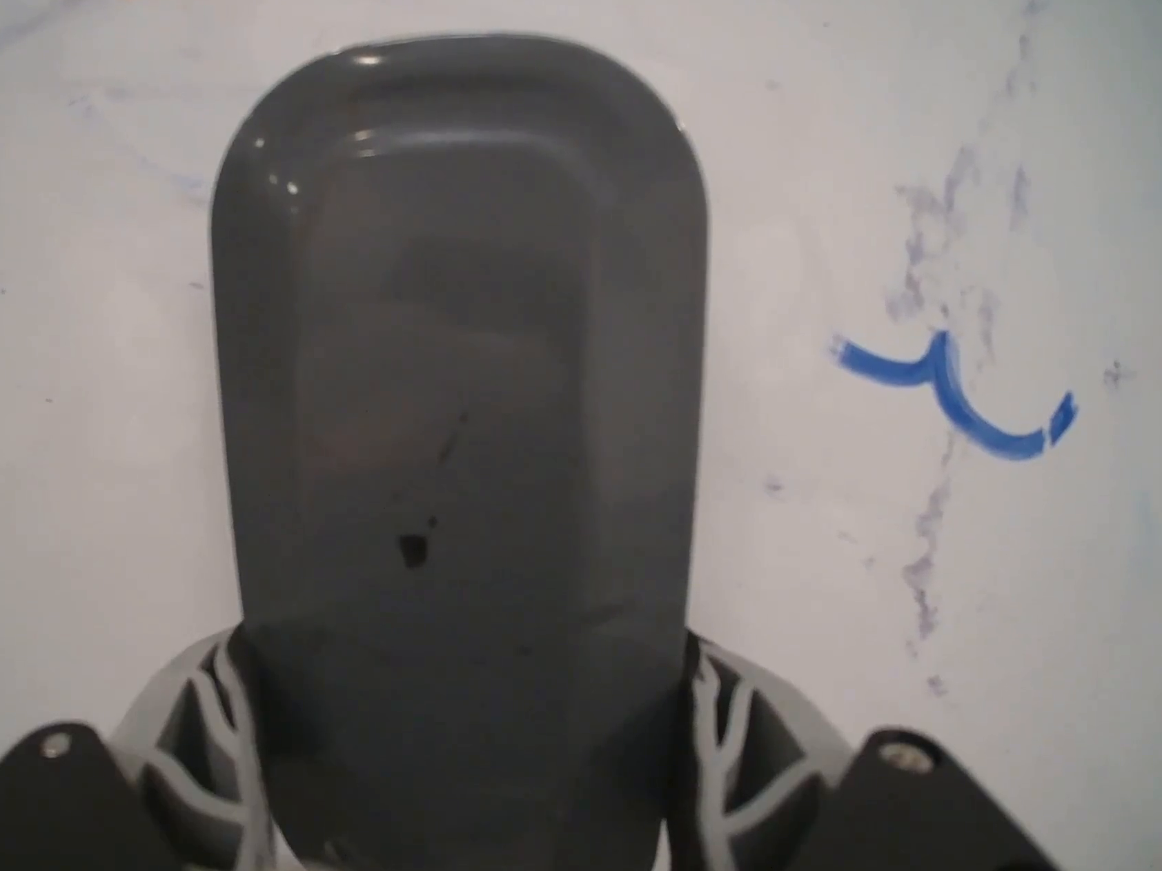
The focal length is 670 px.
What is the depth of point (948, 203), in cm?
8.2
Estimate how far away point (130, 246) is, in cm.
10.2
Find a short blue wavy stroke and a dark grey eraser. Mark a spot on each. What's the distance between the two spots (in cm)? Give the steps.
Short blue wavy stroke: pixel (955, 394), depth ≈ 8.9 cm
Dark grey eraser: pixel (459, 394), depth ≈ 7.7 cm
Difference across the image ≈ 7.0 cm
Depth difference = 8.9 - 7.7 = 1.2 cm
Total distance = √(difference across the image² + depth difference²) = √(7.0² + 1.2²) = 7.1 cm
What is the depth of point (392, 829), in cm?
9.5
